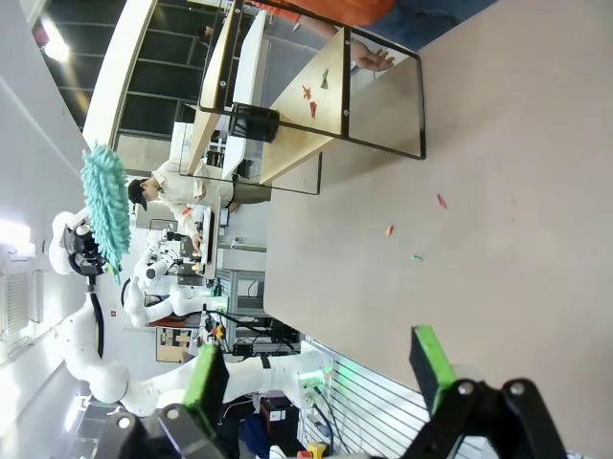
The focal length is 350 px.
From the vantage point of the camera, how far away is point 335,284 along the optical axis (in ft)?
2.545

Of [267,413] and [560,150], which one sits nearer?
[560,150]

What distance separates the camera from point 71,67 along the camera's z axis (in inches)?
151.16

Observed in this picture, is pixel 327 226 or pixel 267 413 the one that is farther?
pixel 267 413

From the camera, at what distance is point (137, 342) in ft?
16.388

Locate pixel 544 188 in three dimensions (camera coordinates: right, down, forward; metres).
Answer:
(0.277, -0.056, 0.333)

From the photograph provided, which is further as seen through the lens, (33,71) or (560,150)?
(33,71)

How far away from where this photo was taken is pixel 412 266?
21.46 inches

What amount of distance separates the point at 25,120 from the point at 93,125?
8.457ft

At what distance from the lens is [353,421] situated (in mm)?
874

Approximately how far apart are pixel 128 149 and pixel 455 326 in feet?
17.796

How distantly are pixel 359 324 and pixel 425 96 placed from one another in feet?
1.481

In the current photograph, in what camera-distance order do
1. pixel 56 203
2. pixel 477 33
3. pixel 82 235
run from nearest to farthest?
1. pixel 477 33
2. pixel 82 235
3. pixel 56 203

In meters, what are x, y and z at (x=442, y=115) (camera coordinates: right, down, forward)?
(0.216, -0.195, 0.500)

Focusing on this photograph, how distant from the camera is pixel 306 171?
3.230 feet

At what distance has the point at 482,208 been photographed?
421 millimetres

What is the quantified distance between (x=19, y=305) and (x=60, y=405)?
1.782 meters

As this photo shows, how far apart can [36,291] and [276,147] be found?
3.066 metres

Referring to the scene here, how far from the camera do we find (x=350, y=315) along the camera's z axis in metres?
0.708

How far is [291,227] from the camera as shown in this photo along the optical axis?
41.44 inches

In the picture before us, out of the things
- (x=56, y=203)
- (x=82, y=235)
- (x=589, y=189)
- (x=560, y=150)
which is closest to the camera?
(x=589, y=189)

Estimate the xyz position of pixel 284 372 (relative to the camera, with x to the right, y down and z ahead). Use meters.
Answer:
(-0.069, 0.421, 1.010)

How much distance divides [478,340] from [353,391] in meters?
0.584
